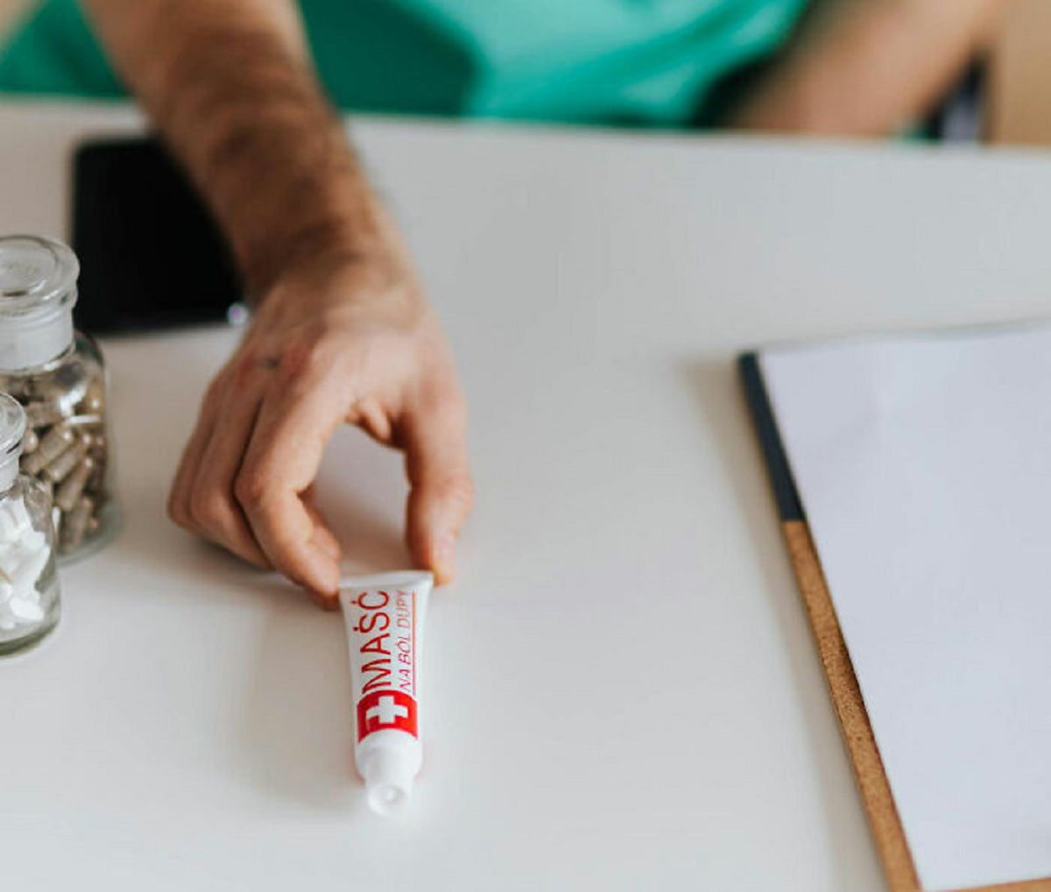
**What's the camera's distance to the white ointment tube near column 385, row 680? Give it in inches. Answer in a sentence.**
The depth is 29.1 inches.

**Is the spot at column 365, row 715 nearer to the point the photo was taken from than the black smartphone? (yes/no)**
yes

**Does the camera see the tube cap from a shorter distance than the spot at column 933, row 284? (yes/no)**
yes

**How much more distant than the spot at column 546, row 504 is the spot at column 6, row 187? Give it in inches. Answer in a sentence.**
Depth difference is 5.7 inches.

